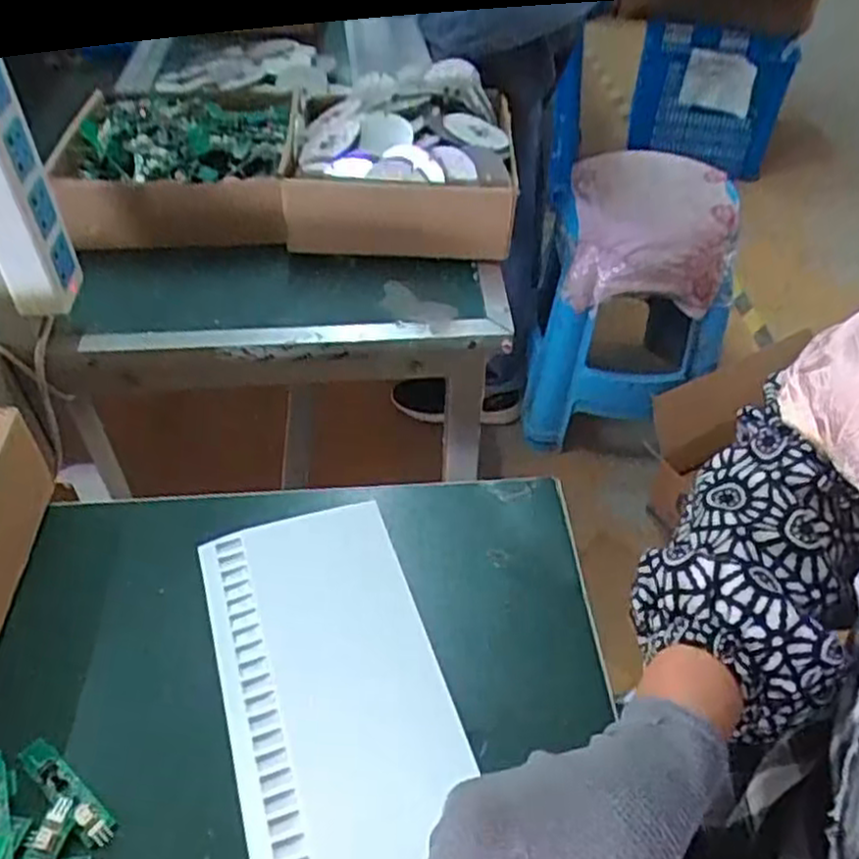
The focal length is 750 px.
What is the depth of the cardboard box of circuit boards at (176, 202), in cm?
70.6
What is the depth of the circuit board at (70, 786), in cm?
34.8
